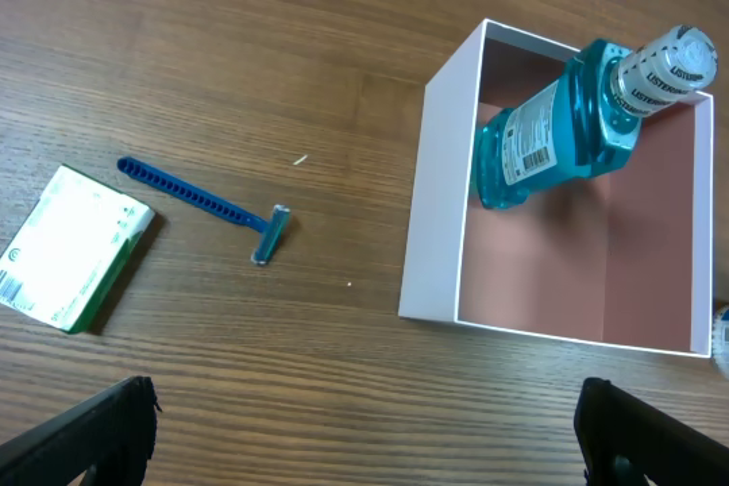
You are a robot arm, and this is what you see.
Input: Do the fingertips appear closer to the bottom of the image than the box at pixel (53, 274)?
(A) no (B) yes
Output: B
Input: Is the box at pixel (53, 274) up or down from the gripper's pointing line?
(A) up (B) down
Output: B
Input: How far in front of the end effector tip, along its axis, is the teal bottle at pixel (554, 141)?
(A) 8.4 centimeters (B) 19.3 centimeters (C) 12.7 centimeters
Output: B
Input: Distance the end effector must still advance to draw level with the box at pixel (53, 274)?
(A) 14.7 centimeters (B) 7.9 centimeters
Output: A
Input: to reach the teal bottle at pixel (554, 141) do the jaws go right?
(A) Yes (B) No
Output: A
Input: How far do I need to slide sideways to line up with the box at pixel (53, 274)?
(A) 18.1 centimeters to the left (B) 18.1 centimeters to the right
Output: A
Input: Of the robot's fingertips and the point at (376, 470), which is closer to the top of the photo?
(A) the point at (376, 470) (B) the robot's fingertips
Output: B
